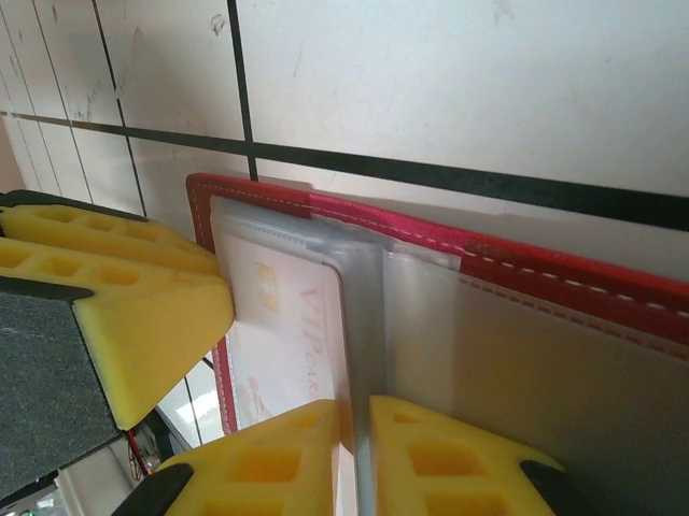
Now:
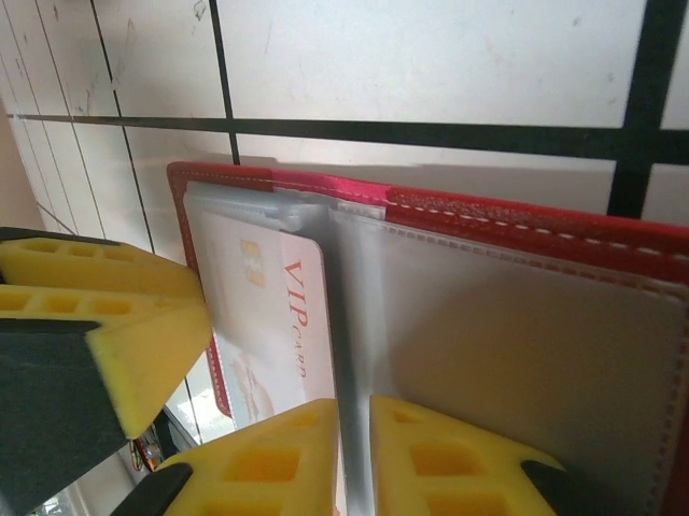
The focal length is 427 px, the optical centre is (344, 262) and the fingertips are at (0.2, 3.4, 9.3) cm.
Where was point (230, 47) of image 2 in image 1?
[253, 67]
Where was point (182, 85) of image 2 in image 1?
[196, 101]
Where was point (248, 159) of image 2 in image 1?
[278, 181]
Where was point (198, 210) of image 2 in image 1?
[219, 228]
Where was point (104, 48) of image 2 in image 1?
[108, 55]
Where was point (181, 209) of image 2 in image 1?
[201, 224]
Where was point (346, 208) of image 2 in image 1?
[403, 250]
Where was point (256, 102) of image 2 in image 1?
[282, 128]
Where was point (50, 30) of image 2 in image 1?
[48, 32]
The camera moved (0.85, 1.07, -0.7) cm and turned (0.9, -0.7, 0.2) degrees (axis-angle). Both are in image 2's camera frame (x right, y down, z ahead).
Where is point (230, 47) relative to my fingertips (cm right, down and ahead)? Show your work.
Match in image 1: (253, 67)
Lens distortion: small
Without the rotation = (253, 67) rotated by (-0.9, 0.7, -0.2) degrees = (258, 76)
Parallax in y = 76 - 47 = 29 px
Pixels from centre = 76 - 262 = -186 px
Depth = (focal length * move down - pixels from centre * move ahead) / parallax = (427 * 1.07 - (-186) * (-0.7)) / 29 = (456.89 - 130.2) / 29 = 326.69 / 29 = 11.3 cm
Right of the camera = (x - centre x) * depth / focal length = (230 - 344) * 11.3 / 427 = -3.0 cm
Down from the camera = (y - centre y) * depth / focal length = (47 - 262) * 11.3 / 427 = -5.7 cm
Offset = (right, down, depth) - fingertips = (-3.0, -5.7, 11.3) - (0.2, 3.4, 9.3) = (-3.2, -9.1, 2.0) cm
Between the fingers? no
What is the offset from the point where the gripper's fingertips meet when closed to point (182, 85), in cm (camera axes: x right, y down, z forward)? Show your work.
Match in image 1: (196, 101)
Lens distortion: small
Without the rotation = (196, 101) rotated by (-0.9, 0.7, -0.2) degrees = (202, 110)
Parallax in y = 110 - 85 = 25 px
Pixels from centre = 110 - 262 = -152 px
Depth = (focal length * move down - pixels from centre * move ahead) / parallax = (427 * 1.07 - (-152) * (-0.7)) / 25 = (456.89 - 106.4) / 25 = 350.49 / 25 = 14.0 cm
Right of the camera = (x - centre x) * depth / focal length = (182 - 344) * 14.0 / 427 = -5.3 cm
Down from the camera = (y - centre y) * depth / focal length = (85 - 262) * 14.0 / 427 = -5.8 cm
Offset = (right, down, depth) - fingertips = (-5.3, -5.8, 14.0) - (0.2, 3.4, 9.3) = (-5.5, -9.2, 4.7) cm
Between the fingers? no
